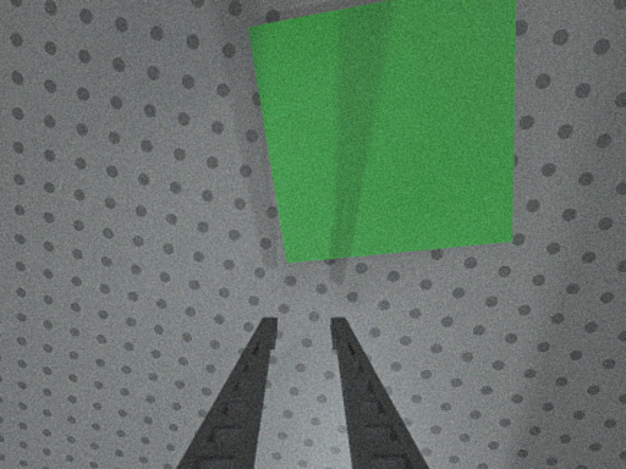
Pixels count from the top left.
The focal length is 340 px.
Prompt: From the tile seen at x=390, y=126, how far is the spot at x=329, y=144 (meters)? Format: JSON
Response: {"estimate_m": 0.024}

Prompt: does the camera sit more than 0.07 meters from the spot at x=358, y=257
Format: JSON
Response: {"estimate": true}

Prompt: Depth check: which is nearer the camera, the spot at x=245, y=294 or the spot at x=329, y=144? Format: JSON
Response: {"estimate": "spot at x=329, y=144"}

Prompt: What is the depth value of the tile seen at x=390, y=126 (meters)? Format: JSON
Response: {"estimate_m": 0.125}

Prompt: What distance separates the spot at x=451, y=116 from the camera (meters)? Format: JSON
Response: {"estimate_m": 0.122}

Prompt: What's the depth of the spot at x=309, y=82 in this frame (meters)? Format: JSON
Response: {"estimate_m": 0.124}

